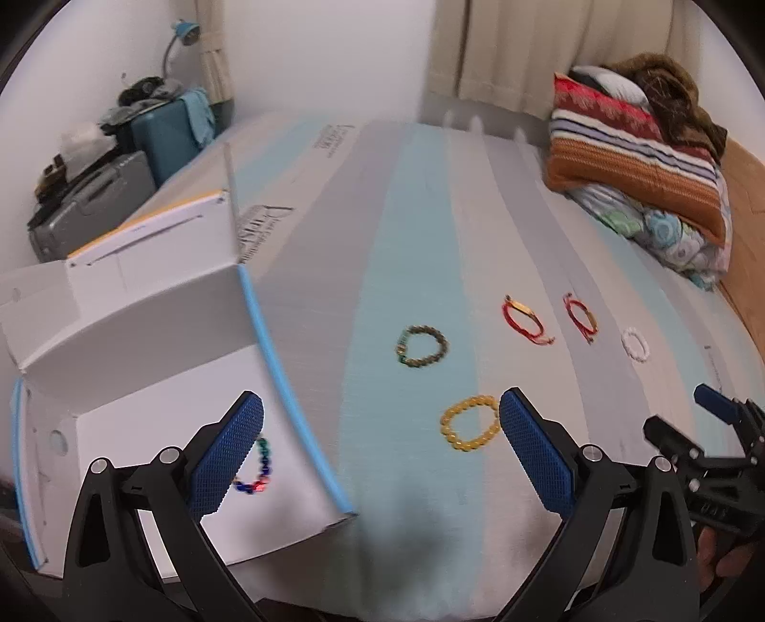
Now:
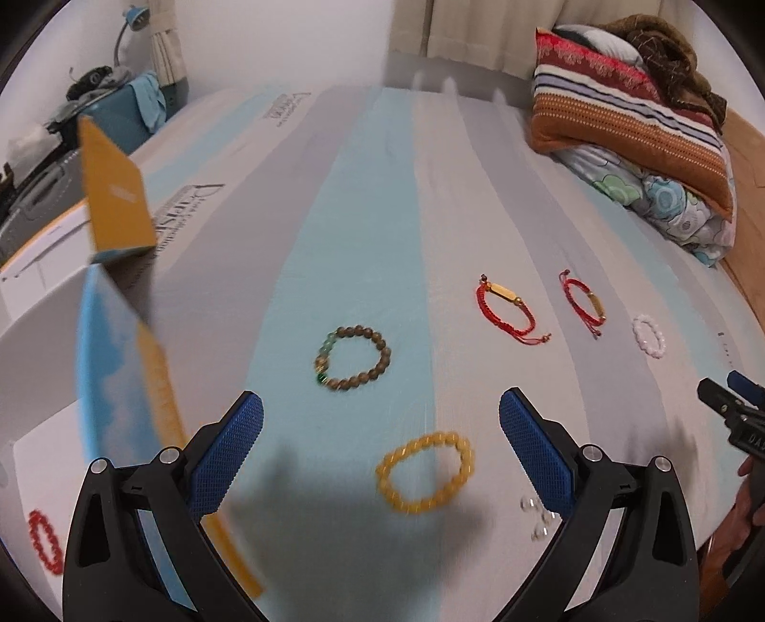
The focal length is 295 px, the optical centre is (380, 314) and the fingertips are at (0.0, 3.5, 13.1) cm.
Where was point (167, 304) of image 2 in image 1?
[265, 306]
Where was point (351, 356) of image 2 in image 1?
[421, 345]
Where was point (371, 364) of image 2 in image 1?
[435, 351]
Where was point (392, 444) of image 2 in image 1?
[451, 403]
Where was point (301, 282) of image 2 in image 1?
[378, 293]
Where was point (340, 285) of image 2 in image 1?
[407, 297]
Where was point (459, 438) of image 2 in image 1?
[494, 401]
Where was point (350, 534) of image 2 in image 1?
[424, 464]
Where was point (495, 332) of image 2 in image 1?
[515, 335]
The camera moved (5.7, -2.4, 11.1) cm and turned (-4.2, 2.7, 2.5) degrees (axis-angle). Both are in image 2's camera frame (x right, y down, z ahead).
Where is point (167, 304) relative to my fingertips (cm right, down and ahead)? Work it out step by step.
In image 1: (265, 306)
Lens distortion: too large to triangulate
Depth ≈ 25.5 cm
Right of the camera ≈ -22.8 cm
Down from the camera ≈ -1.1 cm
Offset = (right, down, depth) - fingertips = (-22.8, -1.1, 25.5) - (0.0, 3.5, 13.1) = (-22.8, -4.6, 12.4) cm
Between the fingers? no
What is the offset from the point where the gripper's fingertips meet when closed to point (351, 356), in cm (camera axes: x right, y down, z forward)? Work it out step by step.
In image 1: (421, 345)
Lens distortion: small
Corrected for the turn = (421, 345) rotated by (4.2, -2.7, -2.5) degrees = (408, 322)
Disparity in x = 408 - 351 = 57 px
Pixels from centre = 408 - 380 = 28 px
Depth = (focal length × move right - pixels from centre × move ahead) / disparity = (295 × 5.7 - 28 × 11.1) / 57 = (1681.5 - 310.8) / 57 = 1370.7 / 57 = 24.0 cm
Right of the camera = (x - centre x) × depth / focal length = (351 - 380) × 24.0 / 295 = -2.4 cm
Down from the camera = (y - centre y) × depth / focal length = (356 - 314) × 24.0 / 295 = 3.4 cm
Offset = (right, down, depth) - fingertips = (-2.4, 3.4, 24.0) - (0.0, 3.5, 13.1) = (-2.4, -0.1, 10.9) cm
Between the fingers? no
